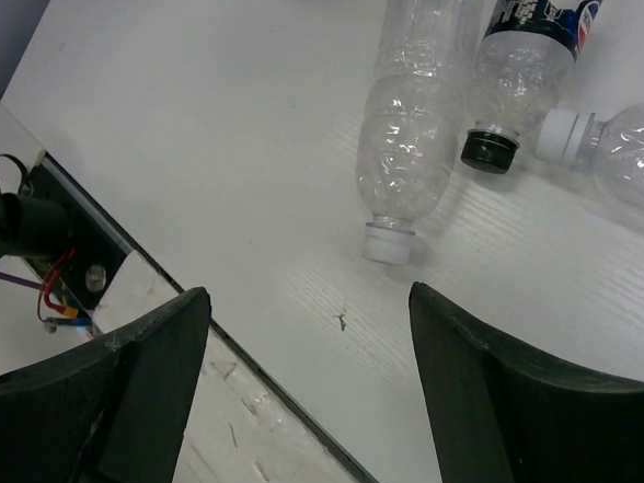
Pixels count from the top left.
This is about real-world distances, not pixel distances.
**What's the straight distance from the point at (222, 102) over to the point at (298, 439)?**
29.8 cm.

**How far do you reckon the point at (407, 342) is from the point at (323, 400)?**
7.8 cm.

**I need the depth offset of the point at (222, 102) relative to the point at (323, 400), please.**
8.2 cm.

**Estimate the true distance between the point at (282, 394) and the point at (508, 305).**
18.1 cm.

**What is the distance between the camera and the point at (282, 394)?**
33.7 cm.

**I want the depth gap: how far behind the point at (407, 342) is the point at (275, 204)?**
6.4 cm.

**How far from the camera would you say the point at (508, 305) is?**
27.2 cm.

